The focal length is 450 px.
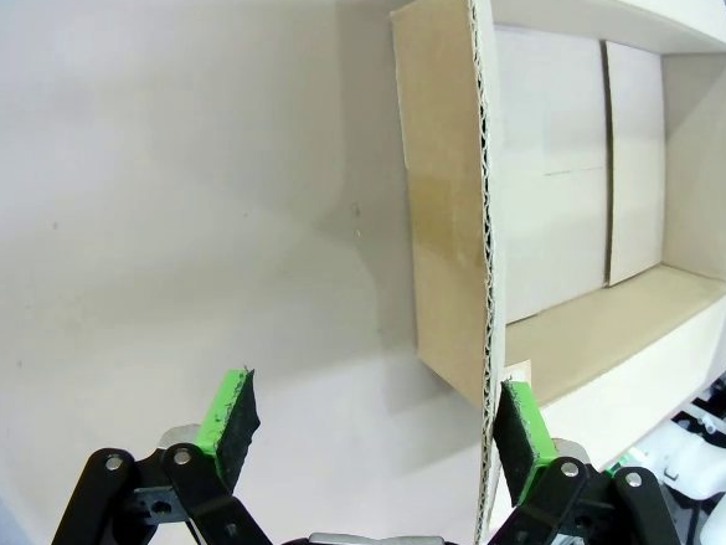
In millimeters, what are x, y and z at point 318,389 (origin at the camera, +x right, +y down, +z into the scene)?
(-33, 86, 323)

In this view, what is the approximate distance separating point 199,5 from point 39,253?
0.584 feet

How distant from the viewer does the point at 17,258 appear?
218mm

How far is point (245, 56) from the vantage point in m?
0.244

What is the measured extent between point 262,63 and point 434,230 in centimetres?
14.9

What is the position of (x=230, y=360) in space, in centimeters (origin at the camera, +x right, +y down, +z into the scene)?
(-8.9, 5.9, 29.0)

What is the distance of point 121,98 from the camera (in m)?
0.222

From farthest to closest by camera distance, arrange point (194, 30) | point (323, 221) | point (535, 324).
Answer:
point (535, 324)
point (323, 221)
point (194, 30)

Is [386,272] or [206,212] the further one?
[386,272]

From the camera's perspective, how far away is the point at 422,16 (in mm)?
234

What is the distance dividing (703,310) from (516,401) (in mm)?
355

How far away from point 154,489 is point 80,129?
221 mm

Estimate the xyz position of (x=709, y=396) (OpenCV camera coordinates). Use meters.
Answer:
(1.747, 0.617, 1.729)

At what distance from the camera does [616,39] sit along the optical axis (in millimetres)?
328

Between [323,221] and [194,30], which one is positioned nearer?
[194,30]

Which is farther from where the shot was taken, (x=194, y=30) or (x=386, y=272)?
(x=386, y=272)

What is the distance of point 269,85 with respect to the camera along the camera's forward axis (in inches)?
10.03

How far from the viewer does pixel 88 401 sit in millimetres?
257

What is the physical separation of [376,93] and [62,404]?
11.78 inches

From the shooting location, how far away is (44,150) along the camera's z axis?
21.0 cm

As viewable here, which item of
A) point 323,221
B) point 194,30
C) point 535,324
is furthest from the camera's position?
point 535,324

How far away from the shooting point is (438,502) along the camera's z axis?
414 mm

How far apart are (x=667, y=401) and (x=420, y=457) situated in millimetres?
254
